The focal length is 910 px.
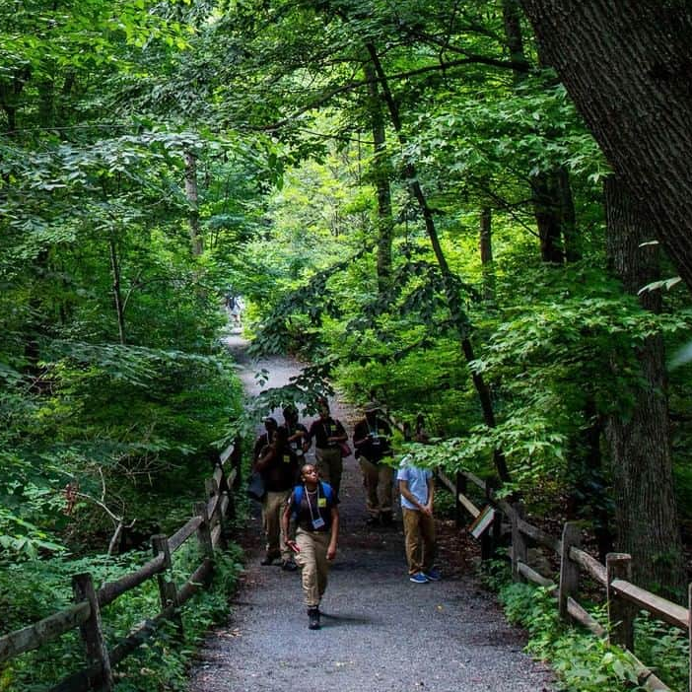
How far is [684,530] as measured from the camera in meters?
15.1

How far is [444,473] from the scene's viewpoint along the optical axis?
690 inches

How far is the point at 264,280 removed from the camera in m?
22.0

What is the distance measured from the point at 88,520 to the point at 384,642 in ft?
14.3

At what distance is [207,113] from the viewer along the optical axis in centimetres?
981

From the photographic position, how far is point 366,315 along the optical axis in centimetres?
1151

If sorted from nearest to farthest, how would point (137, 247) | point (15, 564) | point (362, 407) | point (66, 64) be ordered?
1. point (15, 564)
2. point (66, 64)
3. point (137, 247)
4. point (362, 407)

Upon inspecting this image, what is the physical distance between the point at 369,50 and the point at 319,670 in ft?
22.1

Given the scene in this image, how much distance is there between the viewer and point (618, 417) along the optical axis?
8.39m

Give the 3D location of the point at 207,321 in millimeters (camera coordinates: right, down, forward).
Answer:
(-2339, -414, 15334)

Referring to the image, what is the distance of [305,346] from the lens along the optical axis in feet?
40.1

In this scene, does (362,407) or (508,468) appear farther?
(362,407)

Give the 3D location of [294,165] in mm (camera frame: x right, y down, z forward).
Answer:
(-649, -2271, 11296)

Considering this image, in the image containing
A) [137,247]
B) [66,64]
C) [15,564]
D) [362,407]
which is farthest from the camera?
[362,407]

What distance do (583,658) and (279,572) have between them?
6.03m

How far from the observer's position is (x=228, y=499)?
52.0ft

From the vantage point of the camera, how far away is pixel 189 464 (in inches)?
594

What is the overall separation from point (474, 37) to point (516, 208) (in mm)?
2442

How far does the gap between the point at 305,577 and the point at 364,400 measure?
8999 mm

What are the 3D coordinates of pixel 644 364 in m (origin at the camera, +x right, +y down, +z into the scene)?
(2.81, 0.17, 8.62)

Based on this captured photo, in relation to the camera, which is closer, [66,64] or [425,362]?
[66,64]

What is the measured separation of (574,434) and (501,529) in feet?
13.4
